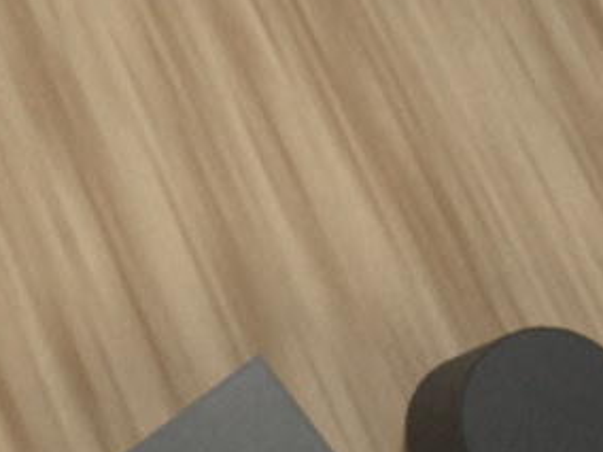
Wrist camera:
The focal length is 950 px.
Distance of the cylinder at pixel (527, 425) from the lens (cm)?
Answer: about 14.2 centimetres
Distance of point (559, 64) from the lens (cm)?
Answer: about 20.0 centimetres
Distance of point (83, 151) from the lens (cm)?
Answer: about 18.4 centimetres
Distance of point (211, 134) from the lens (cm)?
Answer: about 18.7 centimetres
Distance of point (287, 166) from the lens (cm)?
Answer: about 18.8 centimetres
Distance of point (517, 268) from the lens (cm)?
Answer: about 18.7 centimetres
